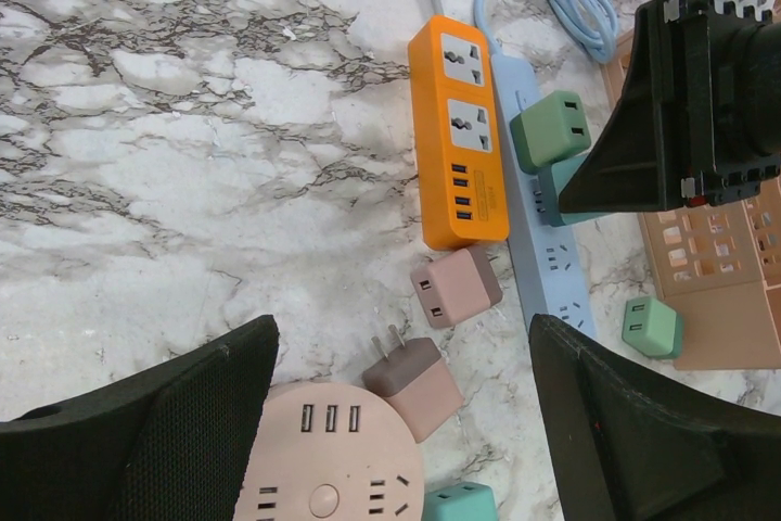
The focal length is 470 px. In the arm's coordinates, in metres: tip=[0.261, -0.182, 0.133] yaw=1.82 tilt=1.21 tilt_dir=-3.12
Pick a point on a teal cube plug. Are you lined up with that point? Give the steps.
Teal cube plug: at (653, 322)
Going straight down, the gripper lands at: (289, 354)
Gap right in the picture: about 0.290 m
Gap up in the picture: about 0.037 m
Picture right, in the arm's axes = (cos(yaw), sin(yaw)) = (cos(1.82), sin(1.82)) = (-0.247, 0.969)
Picture up, in the arm's axes = (-sin(yaw), cos(yaw)) = (-0.969, -0.247)
Move = gap right * picture right + gap up * picture up = 0.290 * (-0.247, 0.969) + 0.037 * (-0.969, -0.247) = (-0.107, 0.272) m
Goal = tip + move = (0.261, -0.182) + (-0.107, 0.272) = (0.154, 0.090) m
Distance to move = sqrt((-0.107)^2 + 0.272^2) = 0.292 m
Lined up (within 0.02 m)? 0.292 >= 0.02, so no
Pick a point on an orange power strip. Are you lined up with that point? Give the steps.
Orange power strip: at (458, 156)
Going straight down, the gripper lands at: (289, 354)
Gap right in the picture: about 0.089 m
Gap up in the picture: about 0.127 m
Picture right, in the arm's axes = (cos(yaw), sin(yaw)) = (cos(1.82), sin(1.82)) = (-0.247, 0.969)
Picture up, in the arm's axes = (-sin(yaw), cos(yaw)) = (-0.969, -0.247)
Move = gap right * picture right + gap up * picture up = 0.089 * (-0.247, 0.969) + 0.127 * (-0.969, -0.247) = (-0.145, 0.055) m
Goal = tip + move = (0.261, -0.182) + (-0.145, 0.055) = (0.116, -0.127) m
Distance to move = sqrt((-0.145)^2 + 0.055^2) = 0.155 m
Lined up (within 0.02 m)? 0.155 >= 0.02, so no
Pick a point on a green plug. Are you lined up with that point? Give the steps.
Green plug: at (551, 136)
Going straight down, the gripper lands at: (289, 354)
Gap right in the picture: about 0.142 m
Gap up in the picture: about 0.142 m
Picture right, in the arm's axes = (cos(yaw), sin(yaw)) = (cos(1.82), sin(1.82)) = (-0.247, 0.969)
Picture up, in the arm's axes = (-sin(yaw), cos(yaw)) = (-0.969, -0.247)
Move = gap right * picture right + gap up * picture up = 0.142 * (-0.247, 0.969) + 0.142 * (-0.969, -0.247) = (-0.173, 0.103) m
Goal = tip + move = (0.261, -0.182) + (-0.173, 0.103) = (0.088, -0.079) m
Distance to move = sqrt((-0.173)^2 + 0.103^2) = 0.201 m
Lined up (within 0.02 m)? 0.201 >= 0.02, so no
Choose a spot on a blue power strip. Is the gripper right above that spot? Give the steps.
Blue power strip: at (541, 244)
Going straight down, the gripper lands at: (289, 354)
Gap right in the picture: about 0.162 m
Gap up in the picture: about 0.082 m
Picture right, in the arm's axes = (cos(yaw), sin(yaw)) = (cos(1.82), sin(1.82)) = (-0.247, 0.969)
Picture up, in the arm's axes = (-sin(yaw), cos(yaw)) = (-0.969, -0.247)
Move = gap right * picture right + gap up * picture up = 0.162 * (-0.247, 0.969) + 0.082 * (-0.969, -0.247) = (-0.119, 0.137) m
Goal = tip + move = (0.261, -0.182) + (-0.119, 0.137) = (0.142, -0.045) m
Distance to move = sqrt((-0.119)^2 + 0.137^2) = 0.181 m
Lined up (within 0.02 m)? 0.181 >= 0.02, so no
